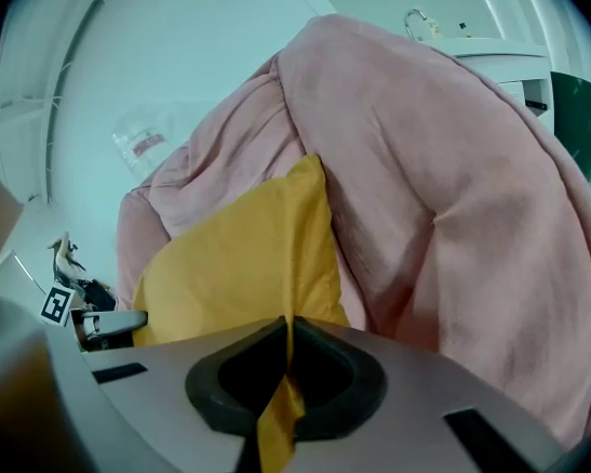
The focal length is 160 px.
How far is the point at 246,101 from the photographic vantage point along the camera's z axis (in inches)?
7.99

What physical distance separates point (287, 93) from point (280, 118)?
3.8cm

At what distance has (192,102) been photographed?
0.644 metres

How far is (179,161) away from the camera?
0.248 metres

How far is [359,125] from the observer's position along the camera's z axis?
4.24 inches

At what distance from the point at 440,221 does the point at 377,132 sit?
0.072 meters

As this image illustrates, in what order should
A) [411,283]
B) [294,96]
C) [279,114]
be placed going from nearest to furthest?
[411,283]
[294,96]
[279,114]

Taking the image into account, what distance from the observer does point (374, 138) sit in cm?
10.0

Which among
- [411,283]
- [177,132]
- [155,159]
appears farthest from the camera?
[177,132]

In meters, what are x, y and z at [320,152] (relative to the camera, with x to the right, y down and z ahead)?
(0.028, -0.093, 0.167)

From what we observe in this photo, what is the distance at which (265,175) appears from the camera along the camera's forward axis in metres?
0.228

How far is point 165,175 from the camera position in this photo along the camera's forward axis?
0.873 ft

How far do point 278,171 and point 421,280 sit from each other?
0.210 m

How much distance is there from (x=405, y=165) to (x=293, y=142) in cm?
17.4

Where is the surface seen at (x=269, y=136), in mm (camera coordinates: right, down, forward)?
(-37, -146, 215)

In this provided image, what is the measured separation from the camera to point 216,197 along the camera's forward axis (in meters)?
0.251

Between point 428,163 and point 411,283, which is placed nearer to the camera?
point 428,163

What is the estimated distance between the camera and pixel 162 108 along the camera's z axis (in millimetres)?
597

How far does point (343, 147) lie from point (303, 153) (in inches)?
3.90

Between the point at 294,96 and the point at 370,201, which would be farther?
the point at 294,96

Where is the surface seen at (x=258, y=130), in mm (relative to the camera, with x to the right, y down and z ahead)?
(-54, -157, 213)

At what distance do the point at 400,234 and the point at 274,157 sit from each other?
191 millimetres
